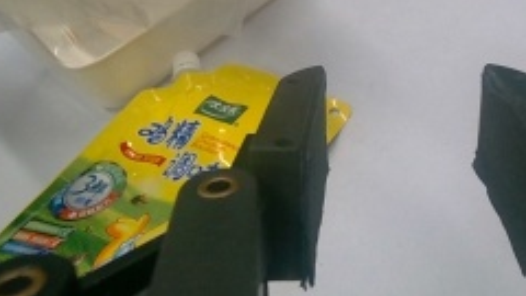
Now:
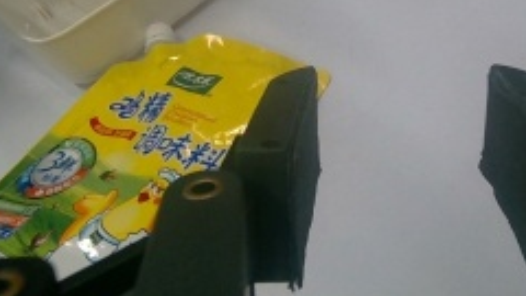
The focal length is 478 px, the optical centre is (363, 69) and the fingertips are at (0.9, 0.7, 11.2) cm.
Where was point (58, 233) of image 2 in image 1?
[93, 255]
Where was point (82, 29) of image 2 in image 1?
[114, 55]
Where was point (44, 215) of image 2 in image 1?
[79, 238]
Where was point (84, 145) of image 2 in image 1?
[115, 169]
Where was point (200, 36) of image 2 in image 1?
[225, 65]
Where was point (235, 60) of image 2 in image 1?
[259, 90]
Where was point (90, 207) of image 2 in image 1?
[123, 230]
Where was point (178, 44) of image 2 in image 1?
[204, 73]
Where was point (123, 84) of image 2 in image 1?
[151, 110]
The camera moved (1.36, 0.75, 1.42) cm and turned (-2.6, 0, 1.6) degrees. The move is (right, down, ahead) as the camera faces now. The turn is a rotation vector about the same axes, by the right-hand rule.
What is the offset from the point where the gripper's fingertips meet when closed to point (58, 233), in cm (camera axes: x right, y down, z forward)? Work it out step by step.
Same point in image 1: (93, 255)
Lens distortion: small
Without the rotation = (93, 255) rotated by (2.6, 0, -1.6) degrees = (102, 238)
Shift in x = 102 - 58 = 44 px
Pixels from centre = 102 - 363 = -261 px
Depth = (focal length · move right - pixels from centre · move ahead) / shift = (478 · 1.36 - (-261) · 1.42) / 44 = (650.08 - (-370.62)) / 44 = 1020.7 / 44 = 23.2 cm
Right of the camera ≈ -15.0 cm
Down from the camera ≈ 8.0 cm
Offset = (right, down, depth) - fingertips = (-15.0, 8.0, 23.2) - (0.9, 0.7, 11.2) = (-15.9, 7.3, 12.0) cm
If I closed now, would that point be between the fingertips? no
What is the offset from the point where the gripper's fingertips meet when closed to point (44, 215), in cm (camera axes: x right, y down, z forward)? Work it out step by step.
Same point in image 1: (79, 238)
Lens distortion: small
Without the rotation = (79, 238) rotated by (2.6, 0, -1.6) degrees = (88, 222)
Shift in x = 88 - 44 = 44 px
Pixels from centre = 88 - 363 = -275 px
Depth = (focal length · move right - pixels from centre · move ahead) / shift = (478 · 1.36 - (-275) · 1.42) / 44 = (650.08 - (-390.5)) / 44 = 1040.58 / 44 = 23.6 cm
Right of the camera ≈ -15.9 cm
Down from the camera ≈ 7.3 cm
Offset = (right, down, depth) - fingertips = (-15.9, 7.3, 23.6) - (0.9, 0.7, 11.2) = (-16.8, 6.6, 12.4) cm
If I closed now, would that point be between the fingertips? no
